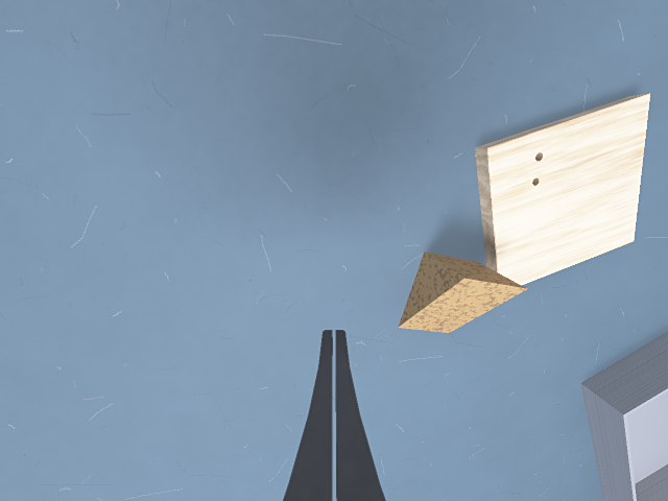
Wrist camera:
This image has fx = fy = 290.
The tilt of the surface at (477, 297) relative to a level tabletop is 36 degrees.
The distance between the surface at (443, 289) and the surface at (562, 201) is 9.7 cm.
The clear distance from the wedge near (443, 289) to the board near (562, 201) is 0.6 cm.
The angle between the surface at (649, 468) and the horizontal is 1 degree.
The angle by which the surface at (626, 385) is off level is 90 degrees.
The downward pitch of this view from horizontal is 67 degrees.
